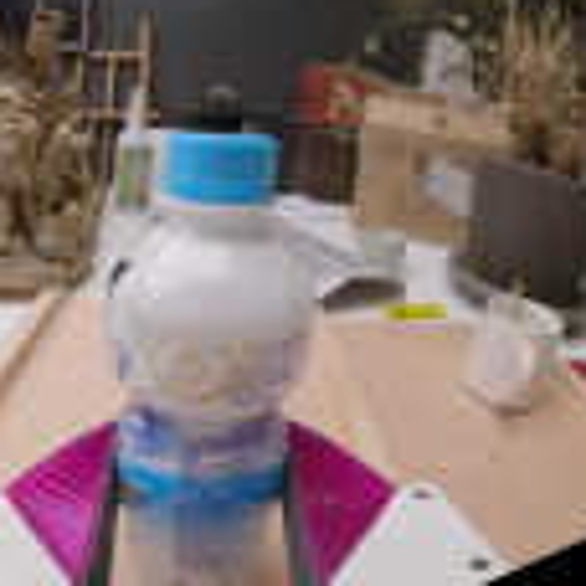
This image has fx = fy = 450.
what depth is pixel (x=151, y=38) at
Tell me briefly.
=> Close to 81.4 in.
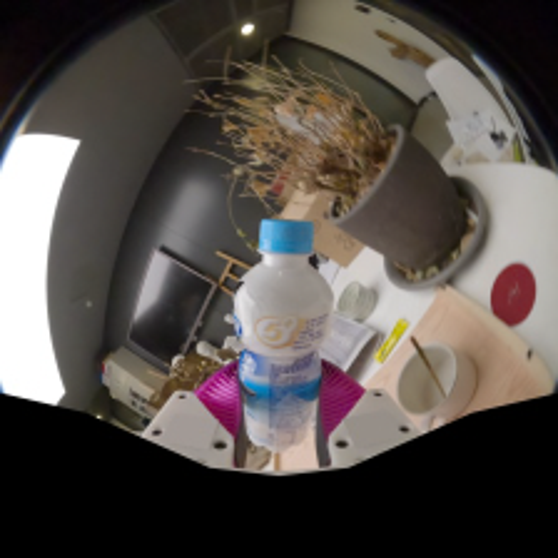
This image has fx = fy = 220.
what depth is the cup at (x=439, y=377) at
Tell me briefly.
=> Close to 7.7 in.
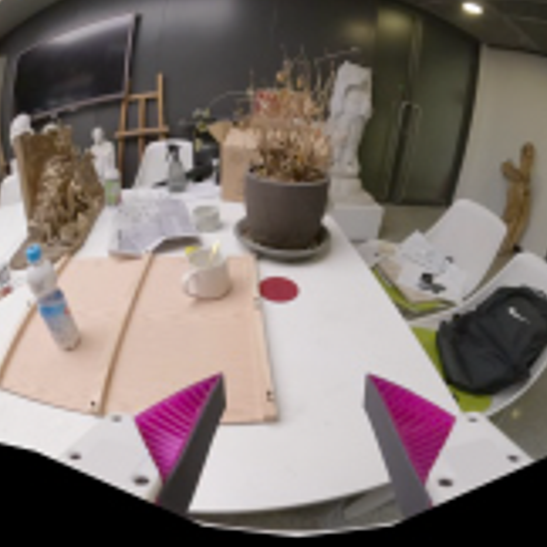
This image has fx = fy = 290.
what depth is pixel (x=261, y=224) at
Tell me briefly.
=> Close to 29.2 in.
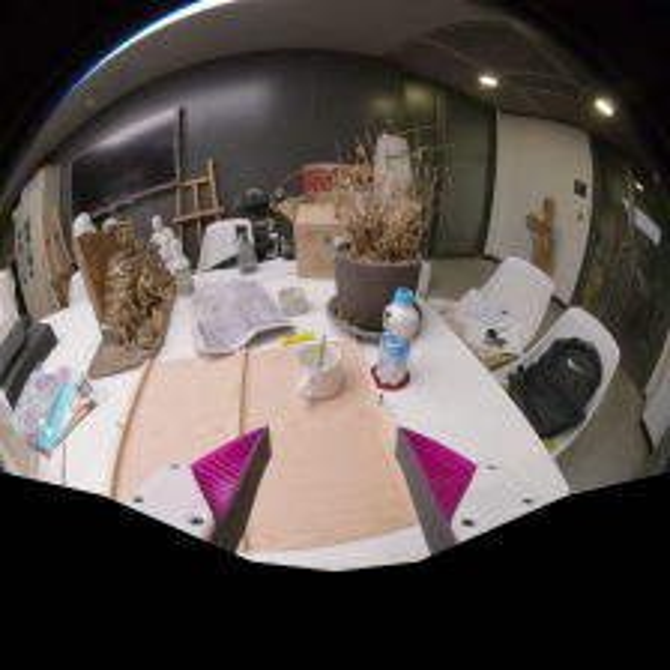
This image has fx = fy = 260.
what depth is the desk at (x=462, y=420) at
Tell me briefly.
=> Close to 18.1 in.
